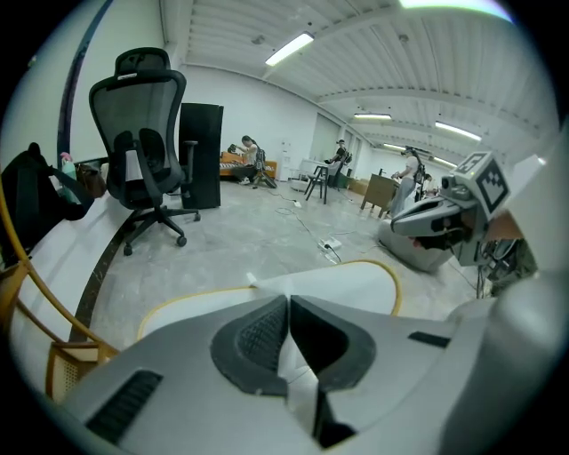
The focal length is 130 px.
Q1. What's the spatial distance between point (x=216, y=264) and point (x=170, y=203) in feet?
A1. 4.2

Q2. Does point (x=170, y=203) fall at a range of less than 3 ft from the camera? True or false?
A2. False.

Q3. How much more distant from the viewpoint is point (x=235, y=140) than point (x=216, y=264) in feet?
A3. 7.5

